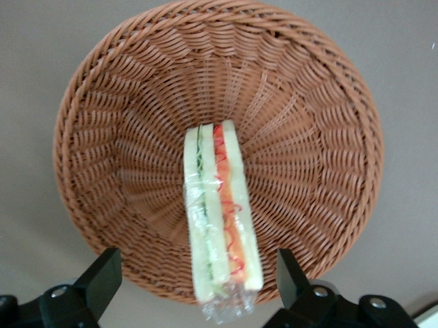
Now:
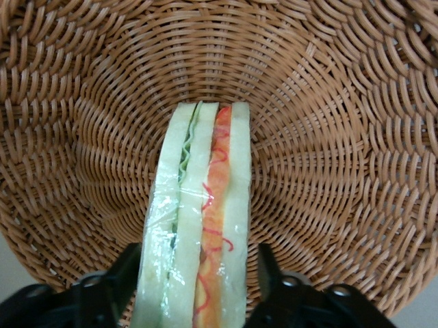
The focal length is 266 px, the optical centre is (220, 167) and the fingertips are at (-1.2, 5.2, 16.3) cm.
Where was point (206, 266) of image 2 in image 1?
[228, 222]
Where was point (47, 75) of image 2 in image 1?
[100, 112]
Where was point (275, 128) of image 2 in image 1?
[253, 131]
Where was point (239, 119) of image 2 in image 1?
[228, 131]
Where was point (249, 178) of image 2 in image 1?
[242, 166]
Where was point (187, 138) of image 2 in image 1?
[198, 150]
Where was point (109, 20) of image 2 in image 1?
[131, 86]
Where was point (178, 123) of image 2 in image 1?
[190, 142]
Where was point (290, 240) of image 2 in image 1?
[283, 205]
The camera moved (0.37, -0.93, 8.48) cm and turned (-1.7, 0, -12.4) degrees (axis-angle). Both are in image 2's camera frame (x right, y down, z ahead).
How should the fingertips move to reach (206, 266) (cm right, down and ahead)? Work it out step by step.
Match in image 1: (228, 222)
Lens distortion: small
With the camera's turn undone = (228, 222) rotated by (1.7, 0, 12.4) degrees = (217, 214)
Parallax in y = 214 - 266 = -52 px
Pixels from centre = 214 - 167 = 47 px
Depth = (focal length * move down - pixels from centre * move ahead) / parallax = (266 * (-0.93) - 47 * 8.48) / (-52) = (-247.38 - 398.56) / (-52) = -645.94 / (-52) = 12.4 cm
Right of the camera = (x - centre x) * depth / focal length = (206 - 220) * 12.4 / 266 = -0.7 cm
Down from the camera = (y - centre y) * depth / focal length = (266 - 167) * 12.4 / 266 = 4.6 cm
From the fingertips = (right, down, depth) - fingertips = (-0.7, 4.6, 12.4) - (-1.2, 5.2, 16.3) = (0.5, -0.6, -3.9) cm
Between the fingers? maybe
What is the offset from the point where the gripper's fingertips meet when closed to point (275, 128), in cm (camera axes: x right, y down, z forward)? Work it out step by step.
Match in image 1: (253, 131)
Lens distortion: small
With the camera's turn undone = (253, 131) rotated by (1.7, 0, 12.4) degrees = (261, 131)
Parallax in x = 261 - 275 = -14 px
Pixels from centre = 261 - 220 = 41 px
Depth = (focal length * move right - pixels from centre * move ahead) / parallax = (266 * 0.37 - 41 * 8.48) / (-14) = (98.42 - 347.68) / (-14) = -249.26 / (-14) = 17.8 cm
Right of the camera = (x - centre x) * depth / focal length = (275 - 220) * 17.8 / 266 = 3.7 cm
Down from the camera = (y - centre y) * depth / focal length = (128 - 167) * 17.8 / 266 = -2.6 cm
From the fingertips = (right, down, depth) - fingertips = (3.7, -2.6, 17.8) - (-1.2, 5.2, 16.3) = (4.9, -7.8, 1.5) cm
Between the fingers? no
